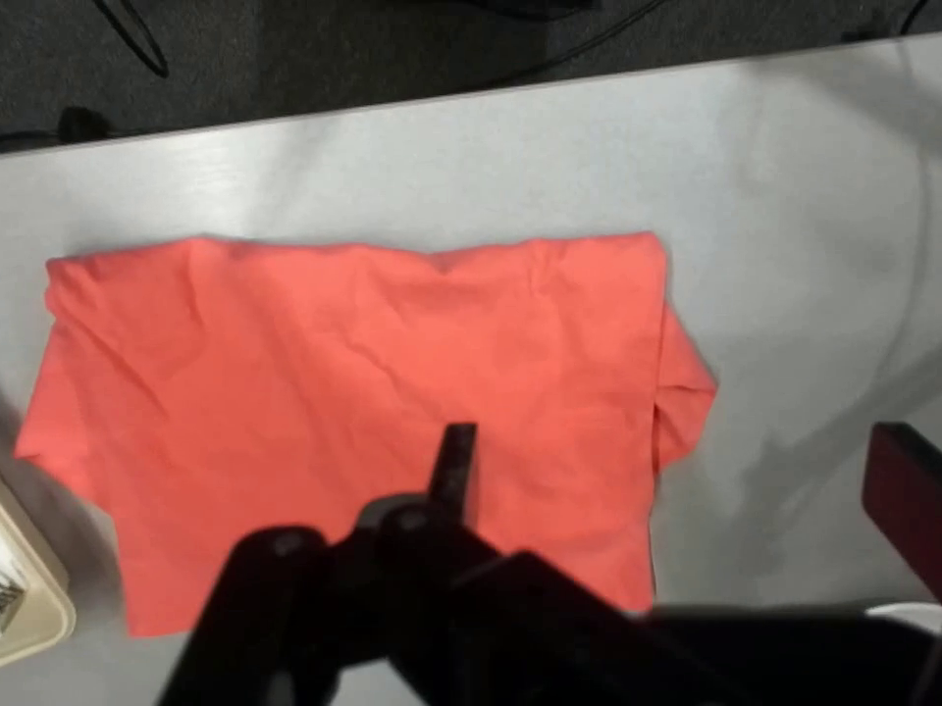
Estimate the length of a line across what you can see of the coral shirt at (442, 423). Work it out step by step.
Physical size: about 48.2 cm
Edge pixels: (16, 446), (709, 409)
Size in the image = sqrt((709 - 16)^2 + (446 - 409)^2) = 694 px
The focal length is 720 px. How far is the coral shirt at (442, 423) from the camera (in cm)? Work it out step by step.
Depth = focal length * physical size / size in the image = 720 * 48.2 / 694 = 50.0 cm
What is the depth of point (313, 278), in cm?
46.5
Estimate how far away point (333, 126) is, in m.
0.442
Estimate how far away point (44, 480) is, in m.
0.523
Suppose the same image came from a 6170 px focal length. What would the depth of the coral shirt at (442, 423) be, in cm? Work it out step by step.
Depth = focal length * physical size / size in the image = 6170 * 48.2 / 694 = 428.5 cm
